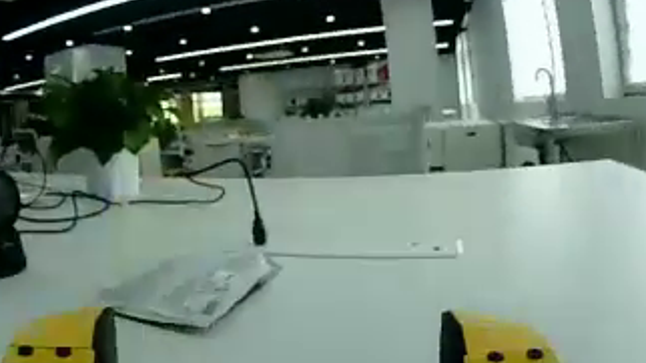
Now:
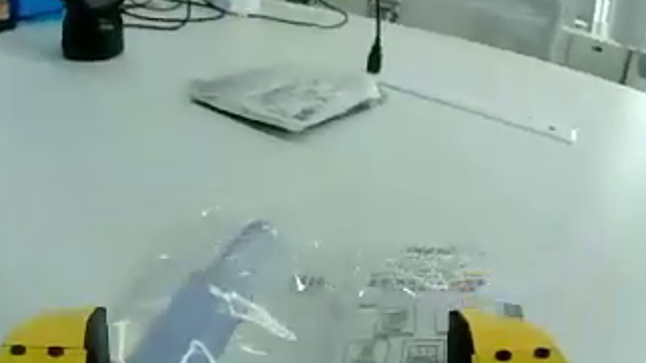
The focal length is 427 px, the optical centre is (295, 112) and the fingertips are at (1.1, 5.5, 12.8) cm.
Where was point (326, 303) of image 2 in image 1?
out of view
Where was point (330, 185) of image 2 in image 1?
out of view
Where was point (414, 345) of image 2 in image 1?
out of view
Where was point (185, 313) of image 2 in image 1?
out of view
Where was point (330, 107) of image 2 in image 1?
[230, 294]
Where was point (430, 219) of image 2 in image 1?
out of view
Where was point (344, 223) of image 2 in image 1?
out of view
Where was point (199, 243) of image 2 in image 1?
out of view
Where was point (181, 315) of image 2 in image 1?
out of view
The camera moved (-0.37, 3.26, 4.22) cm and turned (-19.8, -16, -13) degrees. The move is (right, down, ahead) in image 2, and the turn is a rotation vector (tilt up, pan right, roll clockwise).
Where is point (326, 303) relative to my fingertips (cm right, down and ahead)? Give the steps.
Match in image 1: out of view, so can't triangulate
Depth by eye: about 16.2 cm
Right of the camera: about 1.2 cm
Down from the camera: about 7.9 cm
Offset = (right, down, depth) - fingertips = (1.2, 7.9, 16.2) - (1.1, 5.5, 12.8) = (0.1, 2.4, 3.4) cm
Between the fingers? no
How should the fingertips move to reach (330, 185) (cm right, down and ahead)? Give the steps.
Match in image 1: out of view, so can't triangulate
Depth by eye: about 25.8 cm
Right of the camera = (x - centre x) * depth / focal length = (330 - 295) * 25.8 / 427 = 2.1 cm
Down from the camera = (y - centre y) * depth / focal length = (185 - 112) * 25.8 / 427 = 4.4 cm
Offset = (right, down, depth) - fingertips = (2.1, 4.4, 25.8) - (1.1, 5.5, 12.8) = (1.0, -1.1, 13.0) cm
Between the fingers? no
